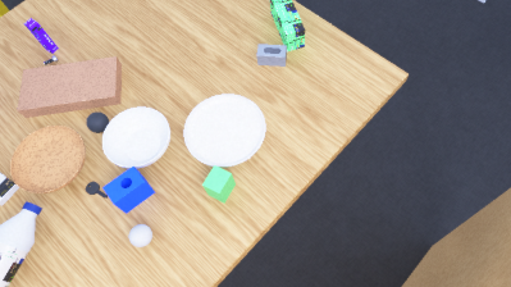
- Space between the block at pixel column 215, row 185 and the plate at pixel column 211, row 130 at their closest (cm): 1.4 centimetres
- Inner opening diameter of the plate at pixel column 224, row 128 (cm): 15.8 centimetres
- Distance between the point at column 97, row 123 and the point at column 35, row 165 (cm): 15.2 centimetres
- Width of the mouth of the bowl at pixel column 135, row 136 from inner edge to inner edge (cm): 12.6 centimetres
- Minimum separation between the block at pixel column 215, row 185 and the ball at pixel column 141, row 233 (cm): 11.8 centimetres
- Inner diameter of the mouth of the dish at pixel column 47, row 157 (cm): 14.1 centimetres
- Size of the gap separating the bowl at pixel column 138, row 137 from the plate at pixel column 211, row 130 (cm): 2.8 centimetres
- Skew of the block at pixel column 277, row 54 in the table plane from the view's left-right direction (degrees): 7°
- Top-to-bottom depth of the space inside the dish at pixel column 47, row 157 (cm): 2.8 centimetres
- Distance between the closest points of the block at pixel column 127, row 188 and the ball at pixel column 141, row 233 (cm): 4.2 centimetres
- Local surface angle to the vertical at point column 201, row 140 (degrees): 90°
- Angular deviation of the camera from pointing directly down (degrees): 27°
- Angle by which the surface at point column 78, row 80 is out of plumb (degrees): 90°
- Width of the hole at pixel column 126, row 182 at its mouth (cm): 2.0 centimetres
